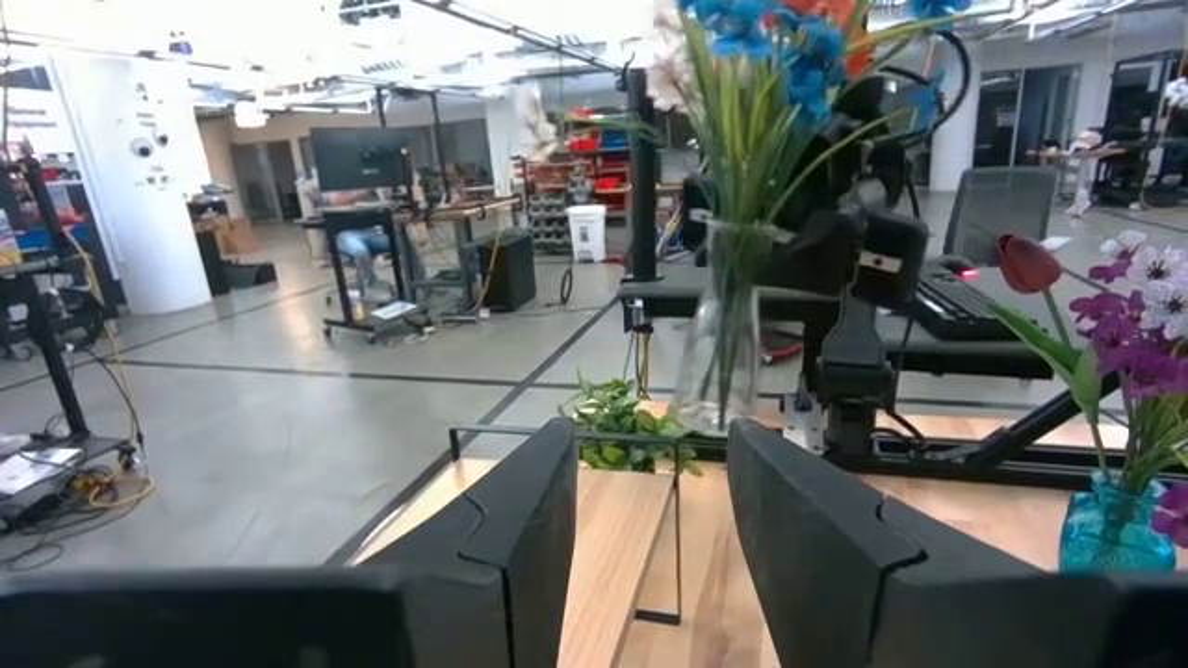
length of the dark red bloom located at (1029, 266) (m) ... 0.047
est. distance the blue vase located at (1110, 540) to the dark red bloom located at (1029, 266) (m) ... 0.242
